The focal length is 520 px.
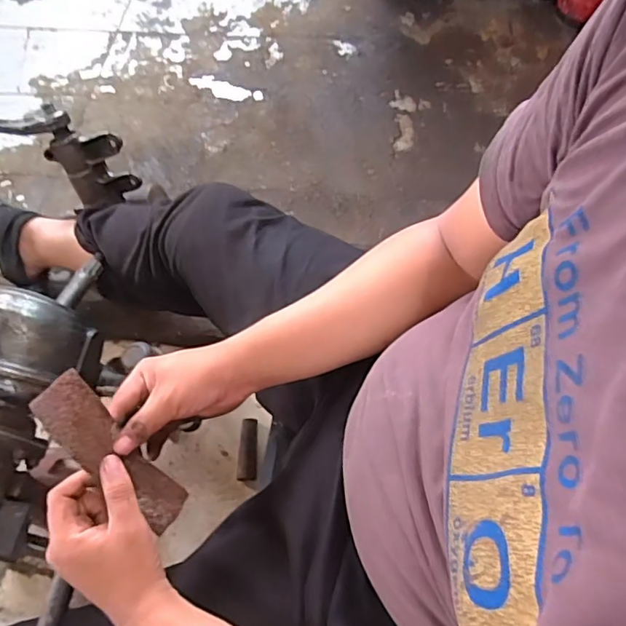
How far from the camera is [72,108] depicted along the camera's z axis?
48.74 inches

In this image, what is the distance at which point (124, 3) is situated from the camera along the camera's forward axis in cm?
140.6

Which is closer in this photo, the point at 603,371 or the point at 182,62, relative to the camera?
the point at 603,371

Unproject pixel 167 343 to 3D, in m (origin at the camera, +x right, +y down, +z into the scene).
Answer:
(-0.271, 0.057, 0.970)

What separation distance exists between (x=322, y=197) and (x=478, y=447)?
0.840 metres

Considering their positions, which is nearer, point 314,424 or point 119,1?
point 314,424

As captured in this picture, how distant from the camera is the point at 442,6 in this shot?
50.01 inches

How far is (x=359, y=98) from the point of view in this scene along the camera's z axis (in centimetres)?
119.6

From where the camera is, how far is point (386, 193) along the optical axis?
3.544 ft

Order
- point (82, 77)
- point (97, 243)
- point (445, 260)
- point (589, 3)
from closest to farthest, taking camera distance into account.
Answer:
point (445, 260) < point (97, 243) < point (589, 3) < point (82, 77)

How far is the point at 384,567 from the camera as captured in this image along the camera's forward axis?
39.8cm

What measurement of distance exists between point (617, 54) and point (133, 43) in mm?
1344

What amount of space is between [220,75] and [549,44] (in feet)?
2.472

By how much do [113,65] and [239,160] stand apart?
0.463m

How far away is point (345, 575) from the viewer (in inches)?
17.46

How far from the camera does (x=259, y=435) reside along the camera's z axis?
2.898 ft

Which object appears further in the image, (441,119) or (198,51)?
(198,51)

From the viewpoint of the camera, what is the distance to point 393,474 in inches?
15.15

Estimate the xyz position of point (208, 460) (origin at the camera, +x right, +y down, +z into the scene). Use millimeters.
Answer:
(-176, 248, 879)

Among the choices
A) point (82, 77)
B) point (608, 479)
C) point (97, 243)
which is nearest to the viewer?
point (608, 479)

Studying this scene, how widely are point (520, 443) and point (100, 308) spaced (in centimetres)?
86.7

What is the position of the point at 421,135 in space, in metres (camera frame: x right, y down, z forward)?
(0.235, -0.382, 1.126)

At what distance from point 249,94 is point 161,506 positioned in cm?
101.5
